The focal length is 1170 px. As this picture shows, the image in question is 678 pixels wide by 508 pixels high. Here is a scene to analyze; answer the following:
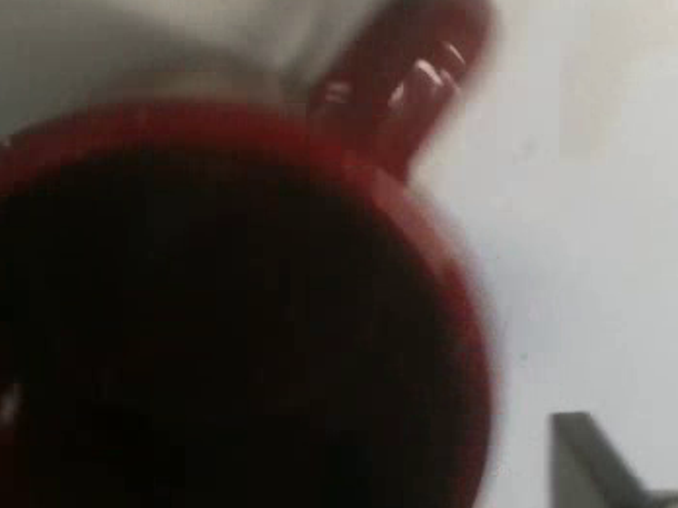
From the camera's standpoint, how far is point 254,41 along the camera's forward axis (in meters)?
0.254

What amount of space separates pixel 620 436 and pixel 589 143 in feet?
0.236

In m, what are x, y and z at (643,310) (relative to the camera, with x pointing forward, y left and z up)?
(0.276, -0.069, -0.013)

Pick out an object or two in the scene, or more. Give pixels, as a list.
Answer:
- mug (172, 390)

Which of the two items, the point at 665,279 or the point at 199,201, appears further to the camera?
the point at 665,279

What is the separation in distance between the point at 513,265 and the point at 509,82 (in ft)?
0.137

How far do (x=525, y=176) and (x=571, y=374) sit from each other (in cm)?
5.0

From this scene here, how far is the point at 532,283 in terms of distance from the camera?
273mm

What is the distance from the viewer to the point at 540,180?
10.47 inches

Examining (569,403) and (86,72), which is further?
(569,403)

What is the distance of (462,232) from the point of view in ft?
0.882

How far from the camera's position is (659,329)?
0.277 metres

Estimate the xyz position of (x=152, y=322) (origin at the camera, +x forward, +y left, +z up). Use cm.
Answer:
(24.4, 3.9, -1.4)

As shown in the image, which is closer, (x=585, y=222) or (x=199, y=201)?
(x=199, y=201)

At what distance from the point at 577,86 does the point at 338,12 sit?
2.13 inches

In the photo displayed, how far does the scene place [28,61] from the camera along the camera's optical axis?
253 mm

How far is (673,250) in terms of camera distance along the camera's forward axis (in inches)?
10.70

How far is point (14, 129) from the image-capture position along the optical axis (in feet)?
0.846
